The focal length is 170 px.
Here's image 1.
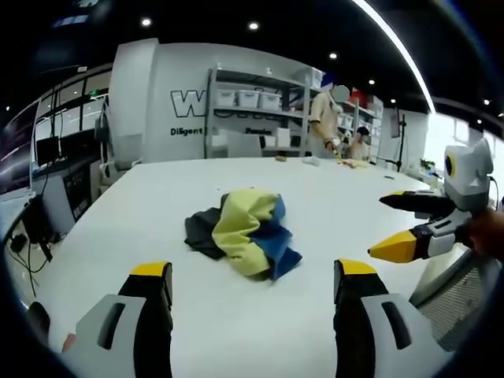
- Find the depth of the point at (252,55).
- 2.33 m
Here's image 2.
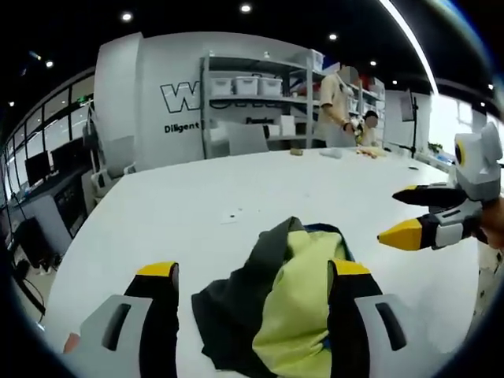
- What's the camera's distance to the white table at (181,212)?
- 0.40 m
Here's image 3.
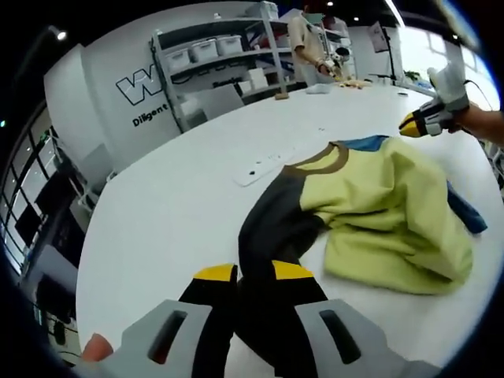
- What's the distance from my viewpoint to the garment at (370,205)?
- 0.14 m
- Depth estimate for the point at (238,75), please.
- 2.24 m
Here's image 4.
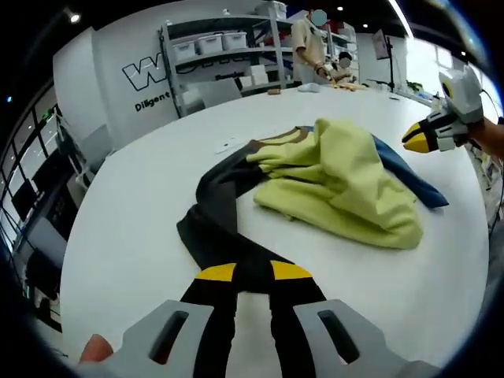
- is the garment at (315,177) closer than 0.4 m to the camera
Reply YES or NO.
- YES
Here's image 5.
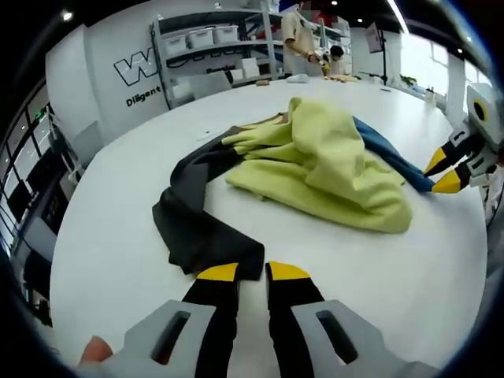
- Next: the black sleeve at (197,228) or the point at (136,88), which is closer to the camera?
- the black sleeve at (197,228)
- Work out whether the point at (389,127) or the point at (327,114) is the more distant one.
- the point at (389,127)
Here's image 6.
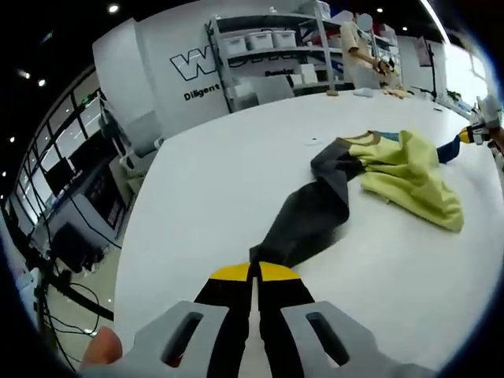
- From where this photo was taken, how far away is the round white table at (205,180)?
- 0.35 m
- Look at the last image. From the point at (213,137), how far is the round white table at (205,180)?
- 0.29 m
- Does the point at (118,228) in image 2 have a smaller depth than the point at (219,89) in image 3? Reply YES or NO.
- YES
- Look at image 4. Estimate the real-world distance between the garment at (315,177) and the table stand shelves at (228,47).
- 2.15 m
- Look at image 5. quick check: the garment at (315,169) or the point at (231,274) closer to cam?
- the point at (231,274)
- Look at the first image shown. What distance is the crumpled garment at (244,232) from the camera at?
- 0.29 m
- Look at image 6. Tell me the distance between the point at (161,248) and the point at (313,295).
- 0.23 m
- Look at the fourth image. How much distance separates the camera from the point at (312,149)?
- 0.19 m
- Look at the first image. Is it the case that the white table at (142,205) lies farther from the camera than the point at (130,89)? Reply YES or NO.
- NO
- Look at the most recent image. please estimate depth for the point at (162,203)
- 0.32 m
